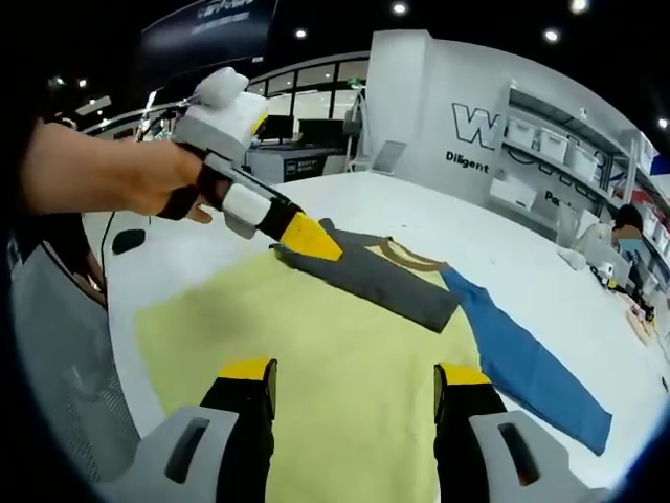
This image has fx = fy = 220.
Prompt: Which lies at the greater depth: pixel (432, 136) or pixel (507, 190)?
Response: pixel (432, 136)

Prompt: Guess how far pixel (416, 415) is from the lens. Report lengths in mm. No need to be exact.
Response: 154

Prompt: What's the distance between pixel (416, 415) and pixel (401, 237) (mm)? No need to be exact.
Response: 363

Prompt: Which is further off, pixel (169, 270) or pixel (168, 316)?
Response: pixel (169, 270)

Prompt: hey which is further back, pixel (350, 438) or pixel (401, 237)
Response: pixel (401, 237)

